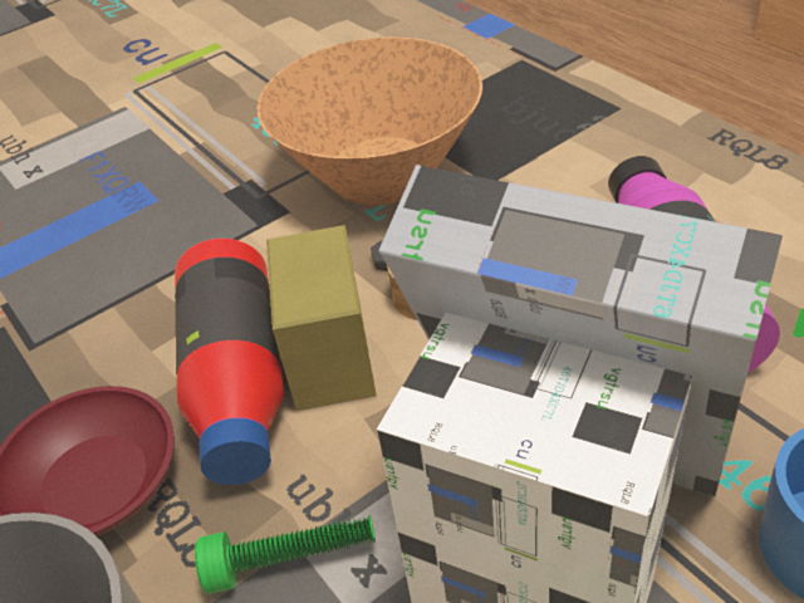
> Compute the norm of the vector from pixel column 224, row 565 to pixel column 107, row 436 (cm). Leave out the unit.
10.9
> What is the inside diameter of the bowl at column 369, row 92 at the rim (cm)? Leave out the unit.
13.0
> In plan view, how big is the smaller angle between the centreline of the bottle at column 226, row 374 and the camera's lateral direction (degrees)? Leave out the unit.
79
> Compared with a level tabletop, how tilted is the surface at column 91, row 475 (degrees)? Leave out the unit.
0
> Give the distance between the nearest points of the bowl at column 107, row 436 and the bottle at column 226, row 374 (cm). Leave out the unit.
0.5
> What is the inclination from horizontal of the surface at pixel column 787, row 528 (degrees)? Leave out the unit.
88
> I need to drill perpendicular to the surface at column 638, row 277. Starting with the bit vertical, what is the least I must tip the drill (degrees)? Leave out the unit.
21
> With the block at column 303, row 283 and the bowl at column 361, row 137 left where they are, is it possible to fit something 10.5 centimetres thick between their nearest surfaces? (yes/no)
No.
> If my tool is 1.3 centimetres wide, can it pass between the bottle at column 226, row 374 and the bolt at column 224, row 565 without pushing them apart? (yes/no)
Yes.
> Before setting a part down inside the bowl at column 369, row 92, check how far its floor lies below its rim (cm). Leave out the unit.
5.4
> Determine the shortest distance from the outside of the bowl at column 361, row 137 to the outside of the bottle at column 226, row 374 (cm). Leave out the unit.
6.0
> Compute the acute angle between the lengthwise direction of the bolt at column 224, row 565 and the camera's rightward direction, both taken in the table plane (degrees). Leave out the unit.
10
